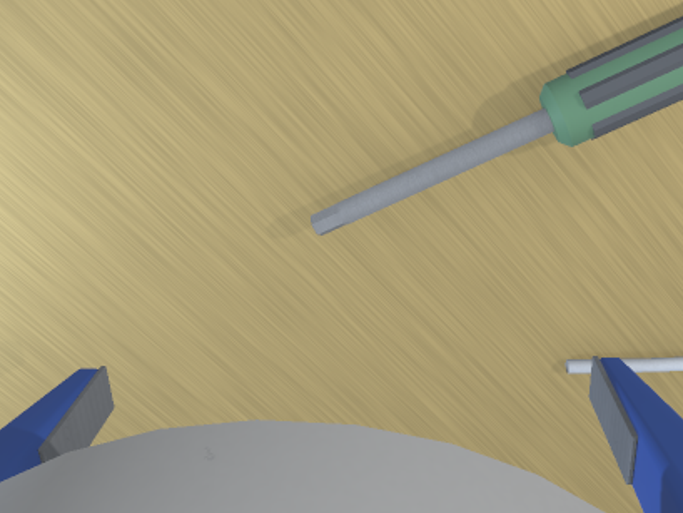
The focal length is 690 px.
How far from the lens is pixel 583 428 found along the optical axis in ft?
0.88

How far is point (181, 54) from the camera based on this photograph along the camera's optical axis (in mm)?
224

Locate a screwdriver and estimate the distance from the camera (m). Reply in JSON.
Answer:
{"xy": [612, 89], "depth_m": 0.193}

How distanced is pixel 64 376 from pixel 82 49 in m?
0.12

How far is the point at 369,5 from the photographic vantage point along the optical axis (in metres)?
0.21

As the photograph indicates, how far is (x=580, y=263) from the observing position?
9.47 inches

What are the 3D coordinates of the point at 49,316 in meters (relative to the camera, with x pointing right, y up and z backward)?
(-0.106, -0.022, -0.267)

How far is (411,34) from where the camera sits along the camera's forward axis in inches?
8.44

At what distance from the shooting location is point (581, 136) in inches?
7.96

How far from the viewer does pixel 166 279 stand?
0.26 metres

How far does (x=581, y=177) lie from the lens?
228 mm

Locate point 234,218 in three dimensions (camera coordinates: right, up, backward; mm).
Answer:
(-36, 13, -245)
